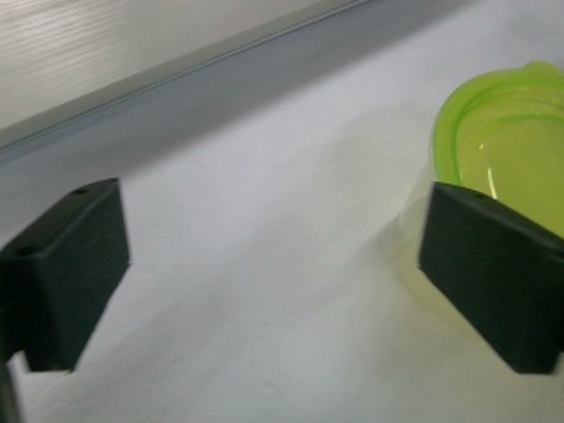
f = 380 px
Tell me the distance from the viewpoint to the point at (173, 201). Write numbers in words.

sixteen centimetres

Depth ordering question: the point at (409, 143) in front of the point at (69, 108) relative to the camera? Return a boolean.

false

From where this photo was taken, how far away is the point at (342, 194)? Write numbers in words.

nineteen centimetres

what is distance of the point at (46, 402) to the camera
Write numbers in words.

twelve centimetres

